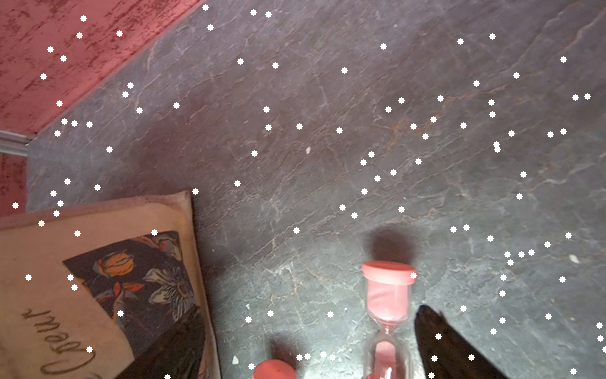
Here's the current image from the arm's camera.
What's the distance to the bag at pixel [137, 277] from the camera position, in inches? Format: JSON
{"result_in": 8.8}
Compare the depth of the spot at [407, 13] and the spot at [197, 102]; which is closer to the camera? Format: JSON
{"result": "spot at [407, 13]"}
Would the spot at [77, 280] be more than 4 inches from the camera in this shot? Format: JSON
{"result": true}
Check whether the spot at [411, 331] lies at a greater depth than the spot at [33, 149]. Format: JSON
{"result": false}
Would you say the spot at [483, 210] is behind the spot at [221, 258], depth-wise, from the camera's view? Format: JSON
{"result": false}
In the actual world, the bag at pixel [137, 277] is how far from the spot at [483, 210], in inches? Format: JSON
{"result_in": 12.5}
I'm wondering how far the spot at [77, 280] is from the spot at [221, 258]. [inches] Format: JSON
{"result_in": 5.2}
